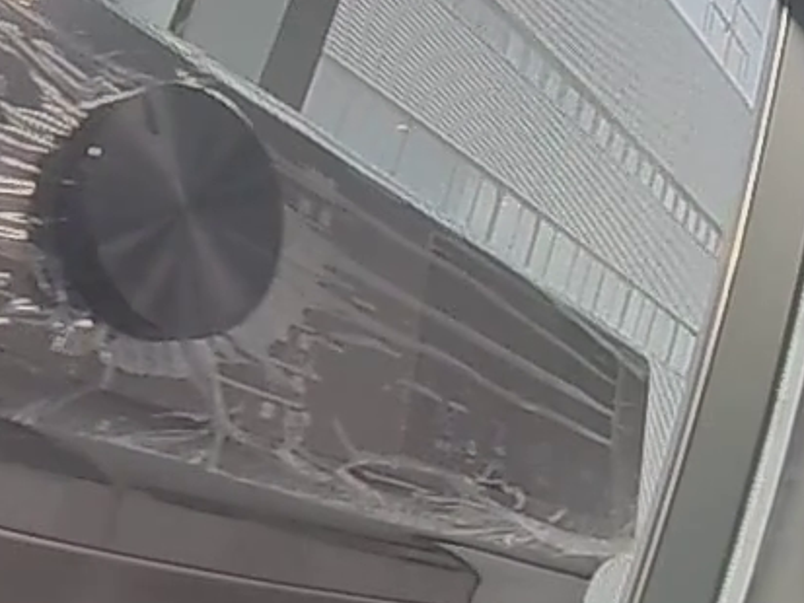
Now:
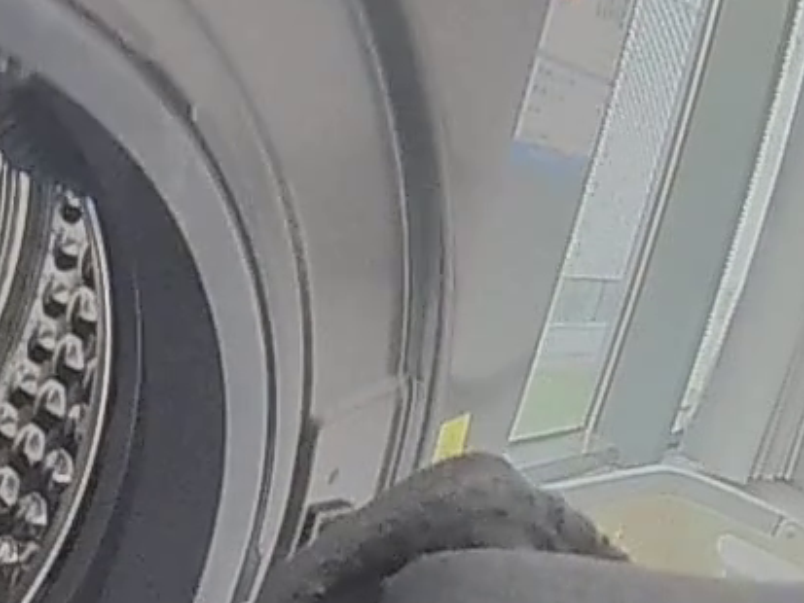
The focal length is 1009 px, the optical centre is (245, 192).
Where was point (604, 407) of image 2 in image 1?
out of view
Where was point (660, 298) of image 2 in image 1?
out of view
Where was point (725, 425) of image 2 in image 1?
out of view
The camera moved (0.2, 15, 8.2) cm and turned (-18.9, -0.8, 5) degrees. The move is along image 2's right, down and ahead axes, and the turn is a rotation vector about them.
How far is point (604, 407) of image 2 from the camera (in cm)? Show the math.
Match in image 1: out of view, so can't triangulate
Depth by eye ≈ 200.7 cm
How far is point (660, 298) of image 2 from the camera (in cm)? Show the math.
Match in image 1: out of view, so can't triangulate
Depth by eye ≈ 195.6 cm
